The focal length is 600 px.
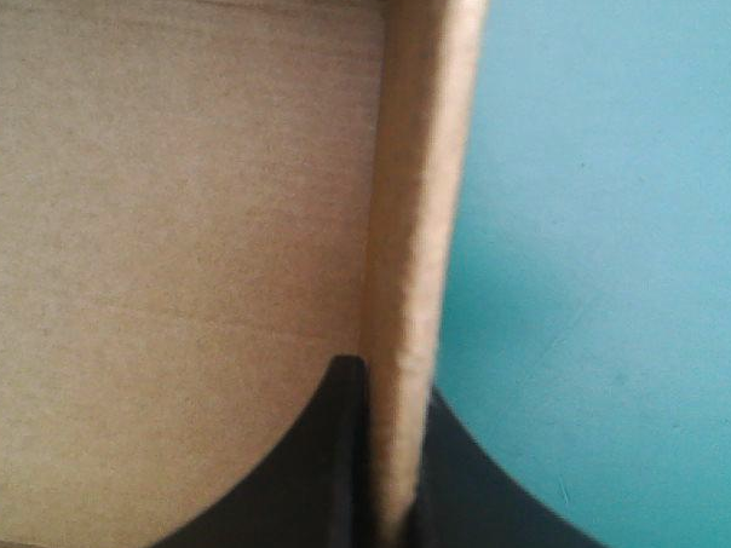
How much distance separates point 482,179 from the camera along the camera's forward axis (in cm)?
15.8

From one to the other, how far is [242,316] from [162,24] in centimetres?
8.2

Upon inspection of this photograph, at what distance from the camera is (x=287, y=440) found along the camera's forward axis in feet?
0.288

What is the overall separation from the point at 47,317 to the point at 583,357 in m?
0.152

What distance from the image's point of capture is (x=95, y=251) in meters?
0.169

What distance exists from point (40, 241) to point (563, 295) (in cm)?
14.5

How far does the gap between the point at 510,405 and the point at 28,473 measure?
5.75 inches

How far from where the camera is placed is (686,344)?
0.164 metres

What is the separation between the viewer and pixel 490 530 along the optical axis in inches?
2.61

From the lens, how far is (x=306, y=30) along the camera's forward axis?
153mm

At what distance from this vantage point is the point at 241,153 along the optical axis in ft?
0.531

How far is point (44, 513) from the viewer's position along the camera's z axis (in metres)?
0.191

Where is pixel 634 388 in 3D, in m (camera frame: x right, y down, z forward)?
(0.074, 0.032, 0.168)

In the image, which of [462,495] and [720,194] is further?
[720,194]

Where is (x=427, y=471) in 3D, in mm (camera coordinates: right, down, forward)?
(8, 26, 80)

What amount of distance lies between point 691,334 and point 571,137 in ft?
0.206

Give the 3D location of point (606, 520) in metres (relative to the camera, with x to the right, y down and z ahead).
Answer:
(0.069, 0.070, 0.176)

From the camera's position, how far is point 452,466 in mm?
81

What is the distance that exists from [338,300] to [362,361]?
0.180 ft
